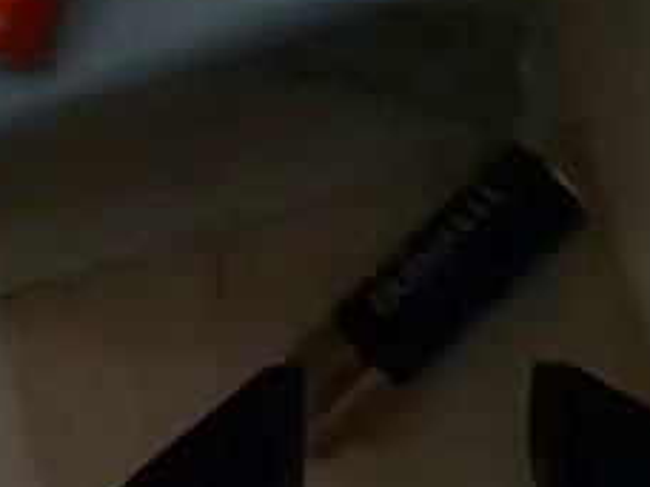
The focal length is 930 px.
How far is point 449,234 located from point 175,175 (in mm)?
37

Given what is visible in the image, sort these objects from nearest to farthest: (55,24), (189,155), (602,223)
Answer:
(189,155)
(602,223)
(55,24)

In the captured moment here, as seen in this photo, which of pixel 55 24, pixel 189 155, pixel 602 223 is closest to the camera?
pixel 189 155

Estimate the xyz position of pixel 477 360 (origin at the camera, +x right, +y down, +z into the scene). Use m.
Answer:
(0.020, 0.016, 0.124)

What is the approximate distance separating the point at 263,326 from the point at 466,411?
0.031 m

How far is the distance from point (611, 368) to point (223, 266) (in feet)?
0.183

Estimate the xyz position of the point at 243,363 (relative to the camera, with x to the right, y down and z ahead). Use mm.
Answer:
(-12, 17, 133)

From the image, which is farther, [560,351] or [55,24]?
[55,24]

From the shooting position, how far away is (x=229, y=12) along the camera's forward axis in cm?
13.7

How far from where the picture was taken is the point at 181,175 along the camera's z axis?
0.346ft

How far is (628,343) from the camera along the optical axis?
0.118 metres

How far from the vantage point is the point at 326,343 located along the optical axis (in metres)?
0.126

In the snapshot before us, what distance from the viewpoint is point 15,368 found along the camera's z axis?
14.4 centimetres

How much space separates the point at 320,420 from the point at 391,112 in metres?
0.047

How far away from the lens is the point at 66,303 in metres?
0.142

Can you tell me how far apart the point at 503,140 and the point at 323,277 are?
31mm

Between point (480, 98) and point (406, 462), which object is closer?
point (480, 98)

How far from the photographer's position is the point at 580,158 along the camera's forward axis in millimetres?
122

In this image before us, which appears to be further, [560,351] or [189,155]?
[560,351]

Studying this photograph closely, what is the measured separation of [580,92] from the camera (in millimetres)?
108

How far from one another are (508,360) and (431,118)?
0.035m

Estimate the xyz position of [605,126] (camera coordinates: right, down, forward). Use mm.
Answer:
(37, -15, 121)

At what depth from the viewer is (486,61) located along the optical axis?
0.091 metres
